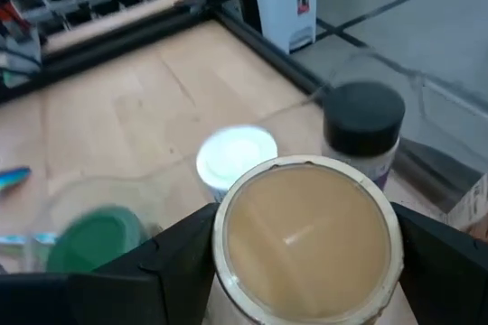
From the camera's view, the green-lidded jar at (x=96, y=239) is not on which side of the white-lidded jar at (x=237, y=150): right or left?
right
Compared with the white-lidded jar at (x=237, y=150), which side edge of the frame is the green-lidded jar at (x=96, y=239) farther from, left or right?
right
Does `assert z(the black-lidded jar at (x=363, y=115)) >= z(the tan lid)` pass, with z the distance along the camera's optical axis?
yes
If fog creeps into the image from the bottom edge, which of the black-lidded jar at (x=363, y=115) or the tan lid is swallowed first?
the tan lid
